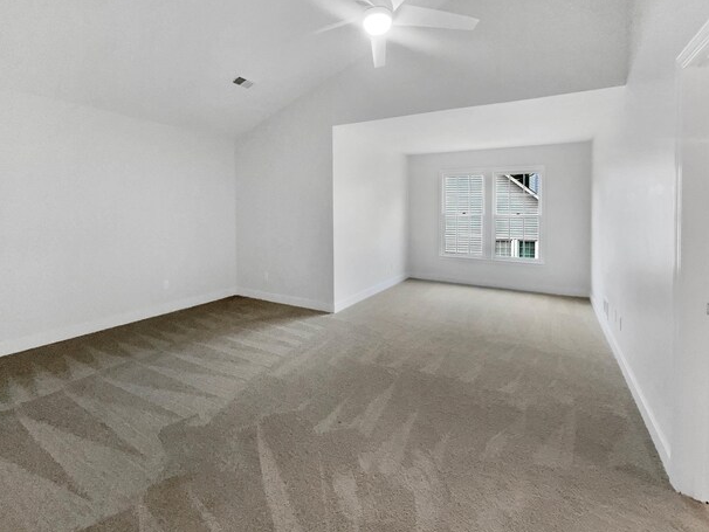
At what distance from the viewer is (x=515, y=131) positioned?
4.95 m

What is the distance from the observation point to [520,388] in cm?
277

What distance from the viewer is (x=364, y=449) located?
207cm

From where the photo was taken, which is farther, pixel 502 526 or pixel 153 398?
pixel 153 398

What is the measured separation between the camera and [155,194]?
4.72 m

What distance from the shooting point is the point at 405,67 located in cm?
400

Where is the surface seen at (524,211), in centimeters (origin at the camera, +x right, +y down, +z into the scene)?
(297, -96, 628)

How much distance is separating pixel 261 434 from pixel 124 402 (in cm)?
114

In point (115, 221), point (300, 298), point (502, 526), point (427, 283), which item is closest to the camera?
point (502, 526)

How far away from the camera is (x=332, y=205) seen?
4.78 meters

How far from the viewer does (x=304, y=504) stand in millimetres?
1671

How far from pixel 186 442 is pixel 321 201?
11.0 ft

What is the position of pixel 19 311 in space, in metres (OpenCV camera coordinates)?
(-3.29, 0.45, 3.57)

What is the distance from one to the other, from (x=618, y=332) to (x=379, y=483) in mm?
2793

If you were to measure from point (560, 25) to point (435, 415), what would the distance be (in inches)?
138

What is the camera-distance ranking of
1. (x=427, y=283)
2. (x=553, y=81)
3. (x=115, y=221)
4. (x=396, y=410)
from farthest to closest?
(x=427, y=283)
(x=115, y=221)
(x=553, y=81)
(x=396, y=410)

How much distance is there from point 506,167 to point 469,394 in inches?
191

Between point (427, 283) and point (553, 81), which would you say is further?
point (427, 283)

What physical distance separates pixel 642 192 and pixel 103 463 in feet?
12.1

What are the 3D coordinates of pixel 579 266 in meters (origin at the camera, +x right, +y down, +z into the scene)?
(3.65, 0.00, 5.84)

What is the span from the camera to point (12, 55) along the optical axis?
304cm

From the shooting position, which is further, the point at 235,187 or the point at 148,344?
the point at 235,187

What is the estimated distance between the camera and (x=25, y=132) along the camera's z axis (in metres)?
3.52
